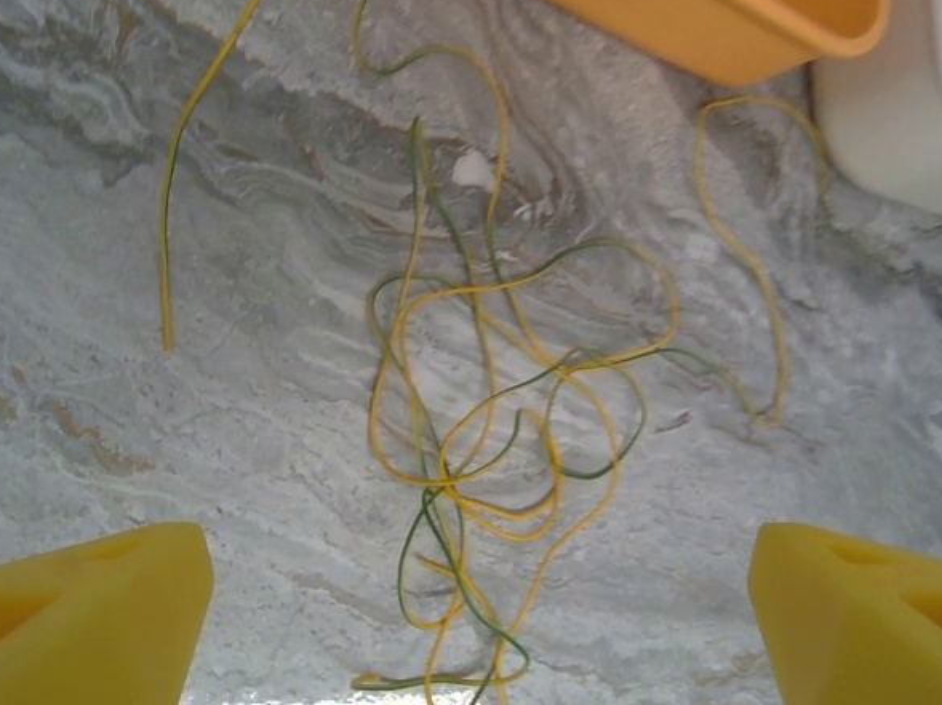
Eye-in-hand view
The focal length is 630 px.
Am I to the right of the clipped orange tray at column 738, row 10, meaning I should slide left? No
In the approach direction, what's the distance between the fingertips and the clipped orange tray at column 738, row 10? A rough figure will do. 9 inches
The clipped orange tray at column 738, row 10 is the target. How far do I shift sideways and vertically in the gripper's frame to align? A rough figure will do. 4 inches to the right and 3 inches up
